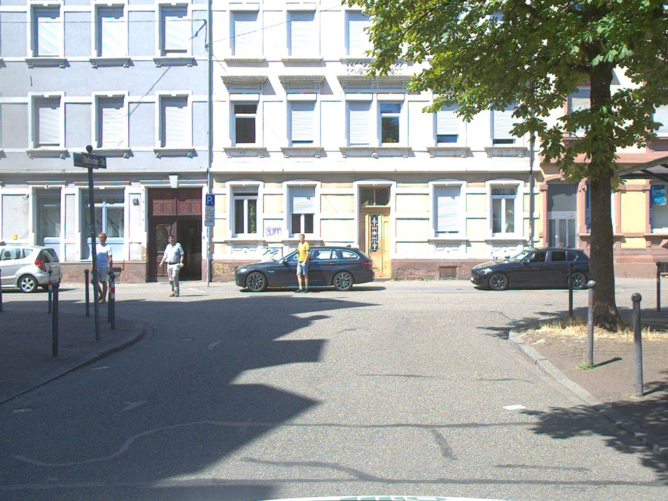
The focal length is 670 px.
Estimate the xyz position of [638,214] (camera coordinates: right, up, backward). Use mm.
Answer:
(12522, 1401, -27344)

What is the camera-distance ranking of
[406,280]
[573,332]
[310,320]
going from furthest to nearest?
[406,280]
[310,320]
[573,332]

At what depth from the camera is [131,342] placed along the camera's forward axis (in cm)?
1118

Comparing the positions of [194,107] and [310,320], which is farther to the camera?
[194,107]

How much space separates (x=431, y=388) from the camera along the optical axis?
7416 mm

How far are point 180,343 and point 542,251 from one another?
53.5 ft

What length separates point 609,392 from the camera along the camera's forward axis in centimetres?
698

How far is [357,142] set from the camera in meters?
27.9

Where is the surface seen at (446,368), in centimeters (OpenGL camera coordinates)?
(143, -143, -849)

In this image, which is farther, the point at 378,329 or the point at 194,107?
the point at 194,107

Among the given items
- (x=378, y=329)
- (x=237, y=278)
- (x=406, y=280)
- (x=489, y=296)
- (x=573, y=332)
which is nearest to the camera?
(x=573, y=332)

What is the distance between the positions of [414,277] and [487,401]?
68.6ft

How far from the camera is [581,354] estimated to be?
28.3ft

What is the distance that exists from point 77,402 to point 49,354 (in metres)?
3.07

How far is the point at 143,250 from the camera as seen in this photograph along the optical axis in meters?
28.1

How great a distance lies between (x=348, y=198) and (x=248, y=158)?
4.42 metres

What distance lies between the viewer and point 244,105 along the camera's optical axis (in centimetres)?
2806

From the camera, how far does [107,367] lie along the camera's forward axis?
30.0 feet

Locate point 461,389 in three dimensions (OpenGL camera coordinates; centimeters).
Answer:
(139, -144, -730)

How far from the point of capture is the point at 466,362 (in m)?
8.92

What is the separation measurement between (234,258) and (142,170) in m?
5.04

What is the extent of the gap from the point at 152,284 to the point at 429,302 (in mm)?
14188
